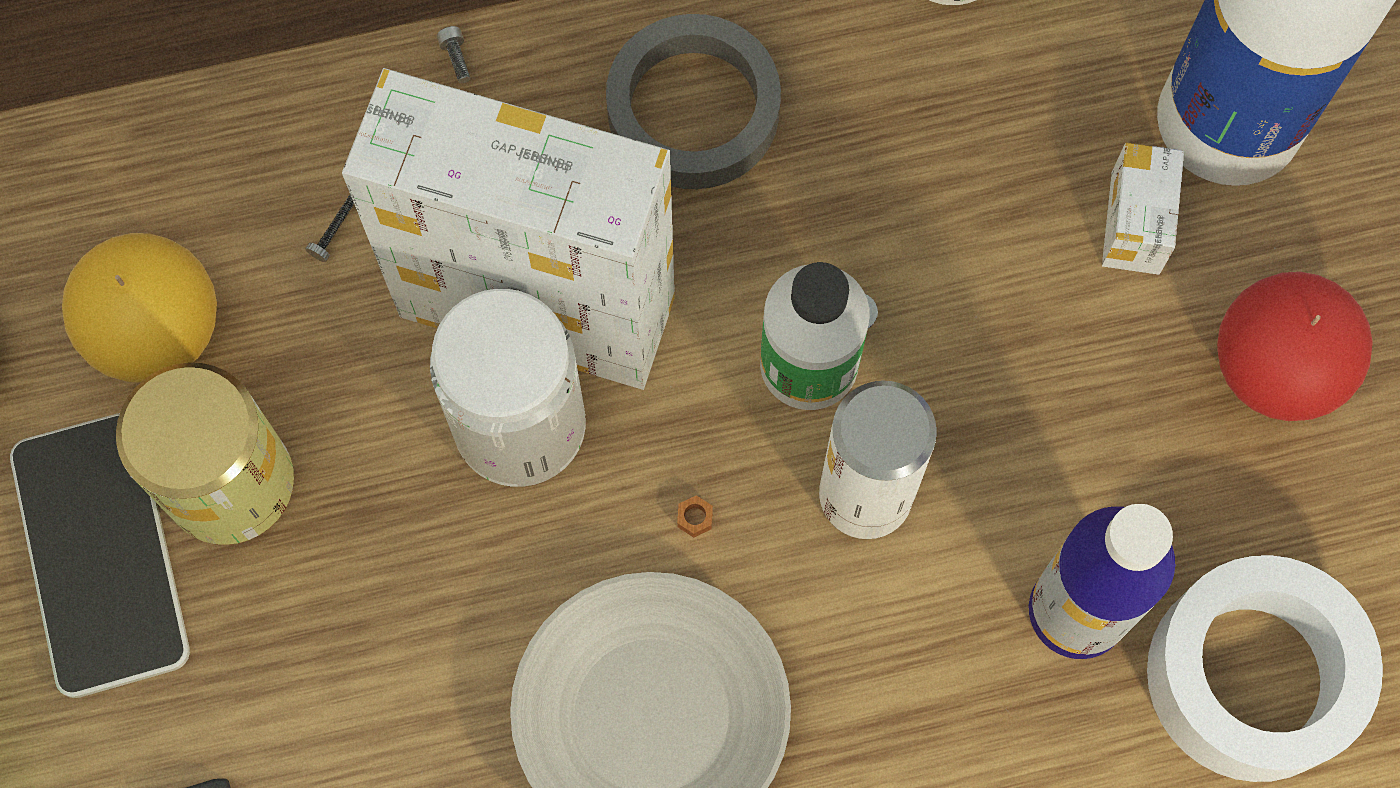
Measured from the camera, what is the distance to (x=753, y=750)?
1142 millimetres

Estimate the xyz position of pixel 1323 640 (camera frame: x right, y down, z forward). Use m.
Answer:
(0.339, 0.134, 1.151)

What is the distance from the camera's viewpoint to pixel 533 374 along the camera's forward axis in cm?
108.2

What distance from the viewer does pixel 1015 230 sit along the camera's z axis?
124.9cm

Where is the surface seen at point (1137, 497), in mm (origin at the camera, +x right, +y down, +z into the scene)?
(248, 59, 1200)

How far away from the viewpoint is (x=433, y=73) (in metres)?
1.280

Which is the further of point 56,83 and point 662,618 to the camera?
point 56,83

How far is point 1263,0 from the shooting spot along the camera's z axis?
107.1 centimetres

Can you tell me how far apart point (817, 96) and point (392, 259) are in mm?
295

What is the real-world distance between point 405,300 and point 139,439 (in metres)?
0.178

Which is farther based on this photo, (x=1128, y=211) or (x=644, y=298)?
(x=1128, y=211)

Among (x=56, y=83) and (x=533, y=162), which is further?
(x=56, y=83)

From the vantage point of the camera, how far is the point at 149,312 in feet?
3.791

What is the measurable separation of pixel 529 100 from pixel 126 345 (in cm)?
28.4

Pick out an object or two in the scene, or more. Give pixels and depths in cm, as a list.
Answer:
- box [517, 217]: 102.4 cm

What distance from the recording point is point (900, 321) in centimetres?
123.2

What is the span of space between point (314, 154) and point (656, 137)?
0.205m

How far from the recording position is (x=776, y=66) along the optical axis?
1.281 m
